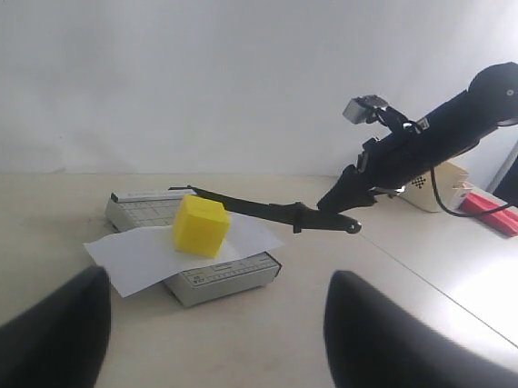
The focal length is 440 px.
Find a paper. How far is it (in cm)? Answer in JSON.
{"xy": [139, 258], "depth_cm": 57.4}
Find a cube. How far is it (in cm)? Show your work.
Position in the image: (202, 218)
Opposite edges: (194, 252), (207, 200)
Span in the image = √((207 - 194)² + (252 - 200)²) = 54 px
True span ≈ 7.9 cm
Depth = focal length × true span / span in the image = 440 × 7.9 / 54 = 64.4 cm
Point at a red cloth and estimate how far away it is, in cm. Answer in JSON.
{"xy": [504, 220], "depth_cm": 143.5}
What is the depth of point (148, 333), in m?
0.51
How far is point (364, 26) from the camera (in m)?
1.04
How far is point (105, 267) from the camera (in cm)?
56.0
